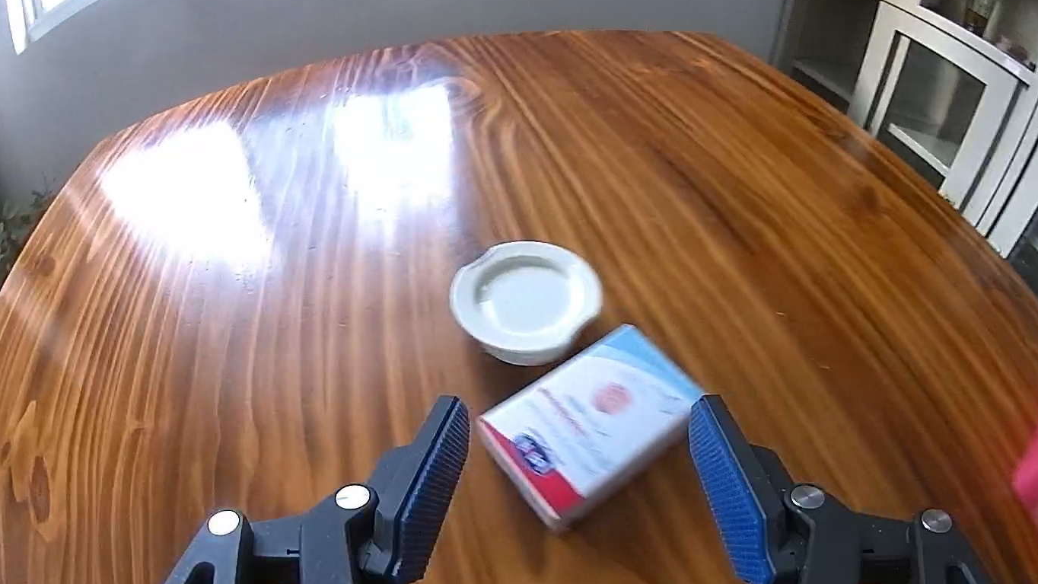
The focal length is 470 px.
Query: Not the length, the width: how wide is the small white box in centimetres?
Result: 4.8 centimeters
